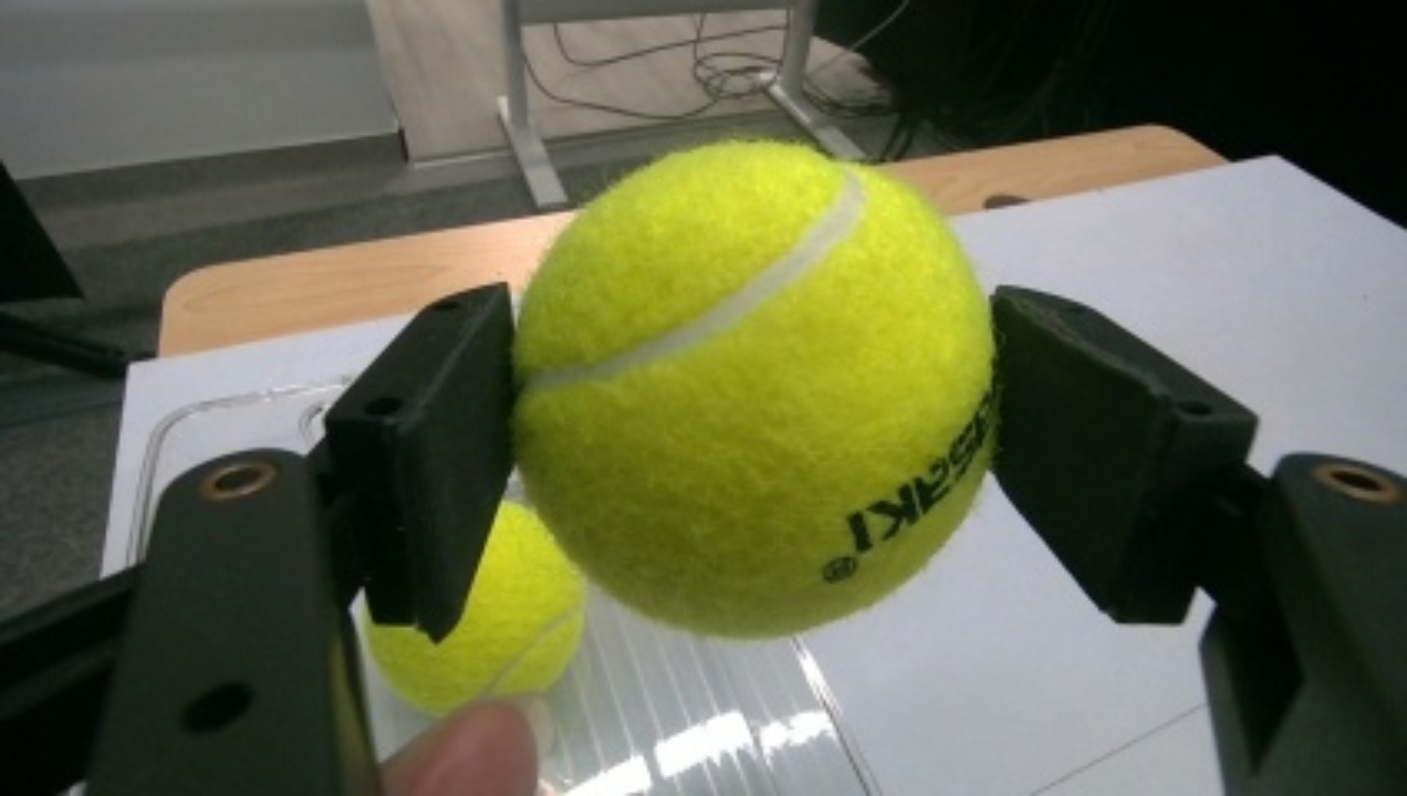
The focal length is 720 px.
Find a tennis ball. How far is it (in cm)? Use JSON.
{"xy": [754, 389], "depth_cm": 6.8}
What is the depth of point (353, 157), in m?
1.698
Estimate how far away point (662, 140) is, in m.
1.905
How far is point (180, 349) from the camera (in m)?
0.371
